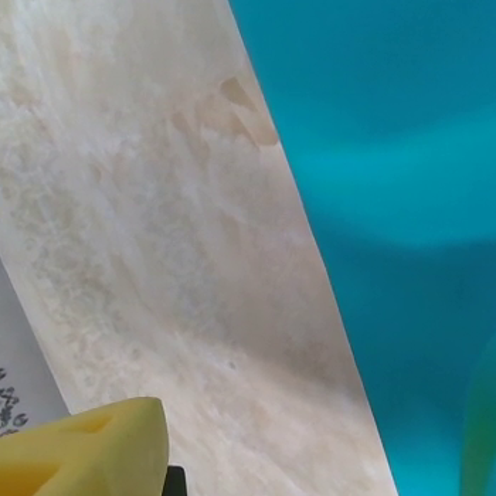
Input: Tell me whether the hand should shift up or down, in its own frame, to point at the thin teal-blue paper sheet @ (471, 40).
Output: up
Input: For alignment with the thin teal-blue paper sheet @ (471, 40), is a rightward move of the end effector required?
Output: yes
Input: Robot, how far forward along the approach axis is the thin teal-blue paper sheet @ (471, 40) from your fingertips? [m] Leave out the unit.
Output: 0.031
